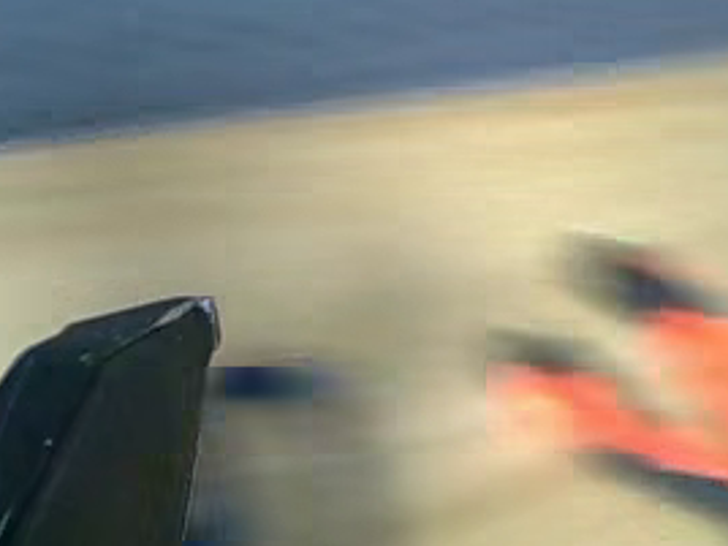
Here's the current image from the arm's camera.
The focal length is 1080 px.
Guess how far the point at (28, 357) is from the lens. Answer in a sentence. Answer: The camera is 3.3 in from the point at (28, 357).
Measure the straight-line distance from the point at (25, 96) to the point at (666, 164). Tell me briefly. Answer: Close to 7.3 in.
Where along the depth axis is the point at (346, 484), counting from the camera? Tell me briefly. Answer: Roughly 9.7 in from the viewpoint.
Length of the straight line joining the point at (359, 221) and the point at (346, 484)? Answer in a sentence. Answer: I'd say 2.9 in.
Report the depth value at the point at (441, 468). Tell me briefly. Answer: Approximately 10.0 in.
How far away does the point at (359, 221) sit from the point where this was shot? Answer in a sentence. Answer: Its depth is about 11.2 in.
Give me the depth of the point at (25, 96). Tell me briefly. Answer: Close to 10.3 in.
